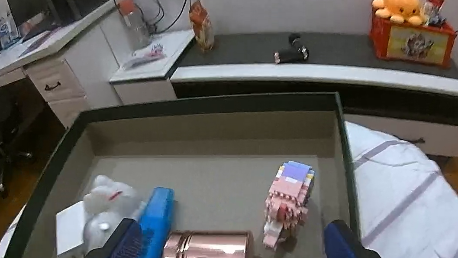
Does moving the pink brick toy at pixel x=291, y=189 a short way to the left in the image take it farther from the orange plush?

Yes.

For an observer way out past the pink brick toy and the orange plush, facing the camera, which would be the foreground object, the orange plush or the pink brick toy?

The orange plush.

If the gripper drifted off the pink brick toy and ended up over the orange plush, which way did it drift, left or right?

Right.

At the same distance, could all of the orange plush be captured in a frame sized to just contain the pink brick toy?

No.

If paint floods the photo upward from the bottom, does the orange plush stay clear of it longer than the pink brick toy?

Yes.

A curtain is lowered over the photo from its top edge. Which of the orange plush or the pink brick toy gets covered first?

The orange plush.

